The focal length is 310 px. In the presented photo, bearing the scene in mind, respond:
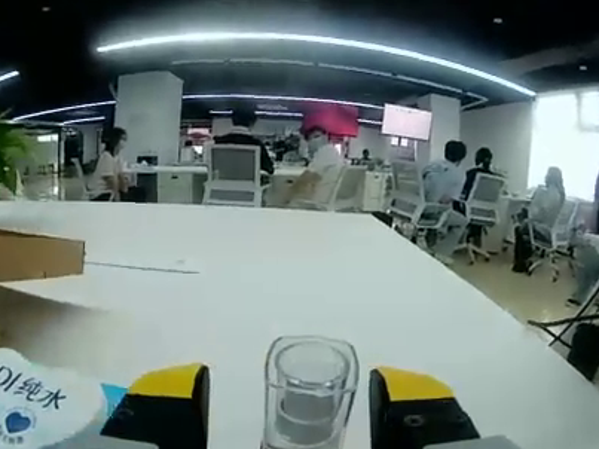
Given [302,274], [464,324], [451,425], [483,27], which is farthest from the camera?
[483,27]

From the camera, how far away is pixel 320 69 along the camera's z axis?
4.581 metres

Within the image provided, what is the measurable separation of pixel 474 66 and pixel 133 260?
4.596 m

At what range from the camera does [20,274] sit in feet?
0.635

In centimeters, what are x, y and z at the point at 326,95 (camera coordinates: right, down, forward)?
(45.2, -207.0, 475.1)

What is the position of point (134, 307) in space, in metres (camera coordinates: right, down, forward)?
(-0.199, 0.100, 0.334)

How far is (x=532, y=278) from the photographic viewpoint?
2789 millimetres

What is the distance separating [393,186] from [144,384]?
317.8 centimetres

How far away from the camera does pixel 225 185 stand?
257.8cm

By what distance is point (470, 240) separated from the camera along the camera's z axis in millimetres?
3377

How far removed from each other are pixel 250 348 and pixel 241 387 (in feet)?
0.191

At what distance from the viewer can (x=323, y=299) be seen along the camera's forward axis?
410 millimetres

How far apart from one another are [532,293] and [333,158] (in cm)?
237.9

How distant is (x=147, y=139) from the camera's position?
446.7 cm

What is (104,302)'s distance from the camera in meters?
0.329

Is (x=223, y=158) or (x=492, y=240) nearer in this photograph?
(x=223, y=158)

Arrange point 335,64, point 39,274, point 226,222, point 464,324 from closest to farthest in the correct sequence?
1. point 39,274
2. point 464,324
3. point 226,222
4. point 335,64

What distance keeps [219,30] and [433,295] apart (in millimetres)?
3716

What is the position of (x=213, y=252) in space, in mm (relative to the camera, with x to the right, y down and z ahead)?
(-161, 52, 573)

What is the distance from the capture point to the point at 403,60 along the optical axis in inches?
151.38

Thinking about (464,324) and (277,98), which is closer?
(464,324)

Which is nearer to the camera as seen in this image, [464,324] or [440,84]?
[464,324]

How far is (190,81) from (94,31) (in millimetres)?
2067
